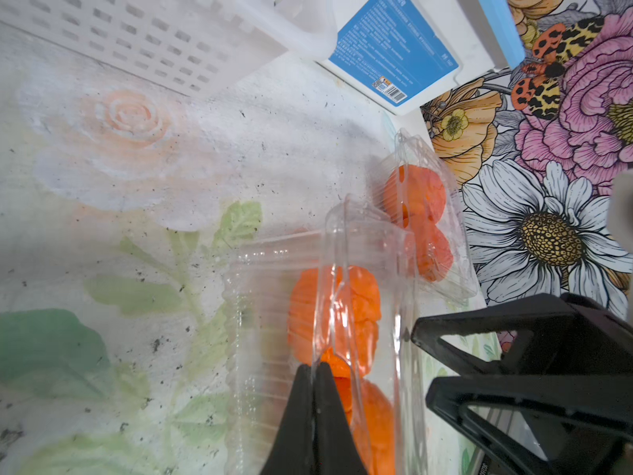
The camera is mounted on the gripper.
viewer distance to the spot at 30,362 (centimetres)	11.1
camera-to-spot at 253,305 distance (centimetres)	18.4
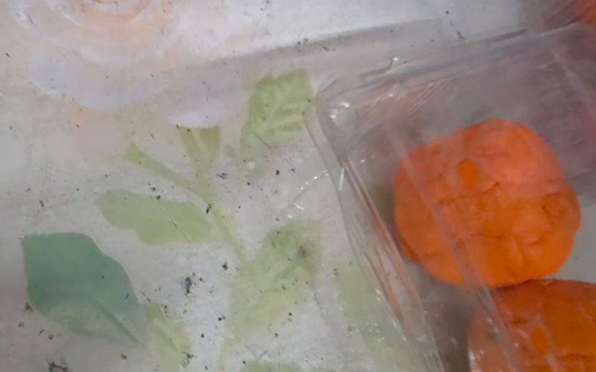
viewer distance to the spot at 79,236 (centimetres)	15.7
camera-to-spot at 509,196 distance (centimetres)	20.4
